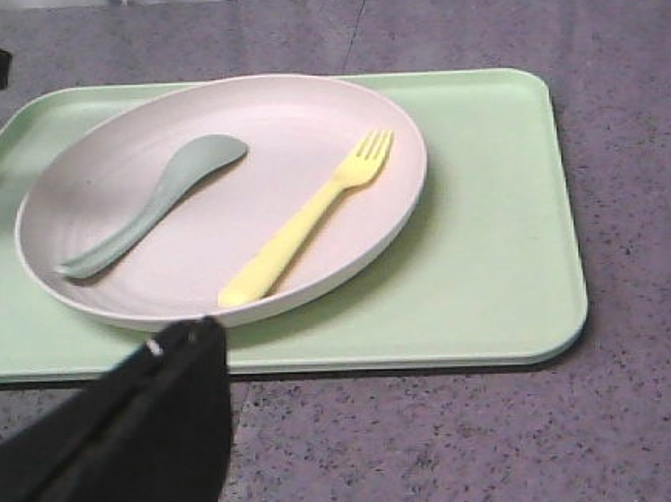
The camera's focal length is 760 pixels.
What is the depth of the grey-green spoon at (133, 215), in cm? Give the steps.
Physical size ~ 13.3 cm
Opposite edges: (62, 274), (230, 136)
Apparent size = sqrt((230 - 62)**2 + (274 - 136)**2) = 217 px
Depth = focal length * physical size / apparent size = 760 * 13.3 / 217 = 46.6 cm
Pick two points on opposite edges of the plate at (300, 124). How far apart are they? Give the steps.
Physical size ~ 21.8 cm
Opposite edges: (22, 261), (423, 146)
Apparent size = sqrt((423 - 22)**2 + (261 - 146)**2) = 417 px
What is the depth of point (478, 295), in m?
0.386
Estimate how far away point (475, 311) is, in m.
0.378
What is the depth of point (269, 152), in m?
0.503
